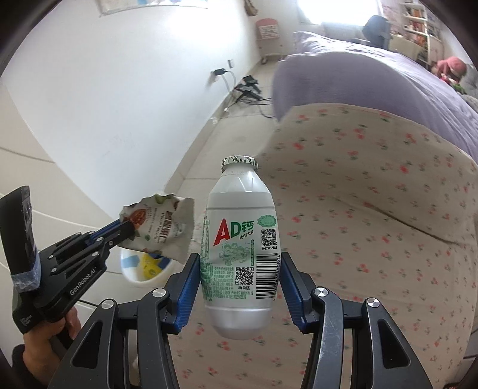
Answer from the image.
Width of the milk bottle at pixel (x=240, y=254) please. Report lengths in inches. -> 1.8
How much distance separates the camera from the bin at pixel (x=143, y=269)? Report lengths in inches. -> 14.1
